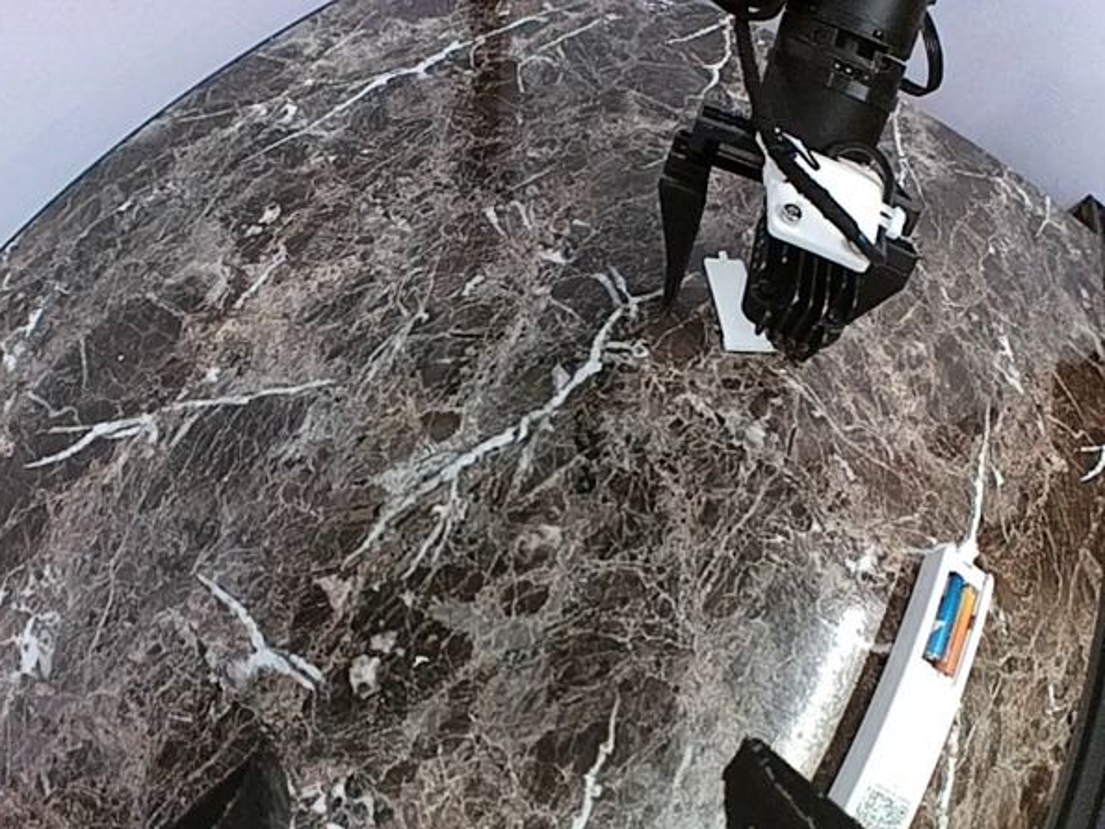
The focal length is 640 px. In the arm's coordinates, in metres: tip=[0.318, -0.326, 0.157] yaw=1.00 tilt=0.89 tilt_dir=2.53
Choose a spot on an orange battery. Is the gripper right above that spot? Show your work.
Orange battery: at (966, 612)
Where the gripper would land: (491, 764)
Offset right in the picture ≈ 0.213 m
Offset up in the picture ≈ 0.040 m
Picture right, in the arm's axes = (cos(yaw), sin(yaw)) = (cos(1.00), sin(1.00)) = (0.540, 0.841)
Picture up, in the arm's axes = (-sin(yaw), cos(yaw)) = (-0.841, 0.540)
Move = offset right × picture right + offset up × picture up = 0.213 × (0.540, 0.841) + 0.040 × (-0.841, 0.540) = (0.081, 0.201) m
New position = tip + move = (0.318, -0.326) + (0.081, 0.201) = (0.399, -0.125) m
Distance to move = √(0.081² + 0.201²) = 0.217 m
Lined up (within 0.02 m)? 0.217 ≥ 0.02, so no
